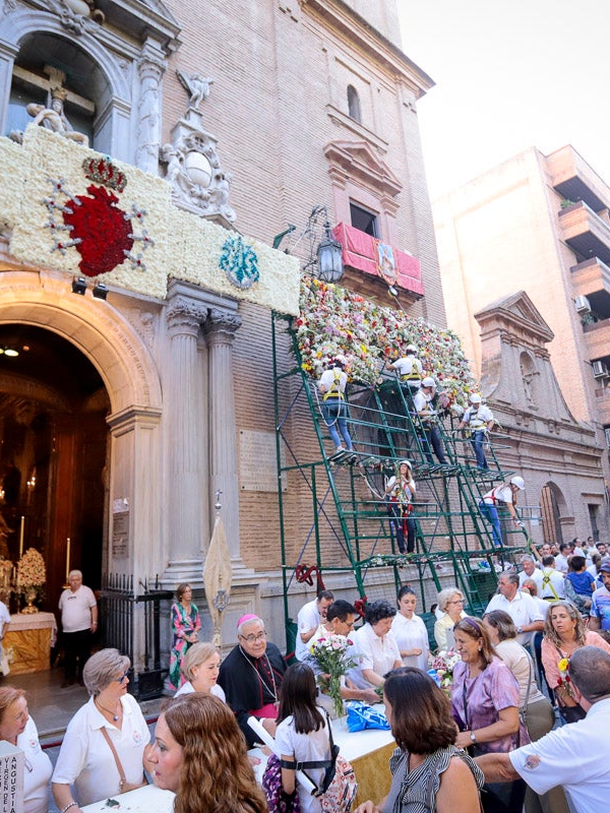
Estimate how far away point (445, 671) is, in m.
5.172
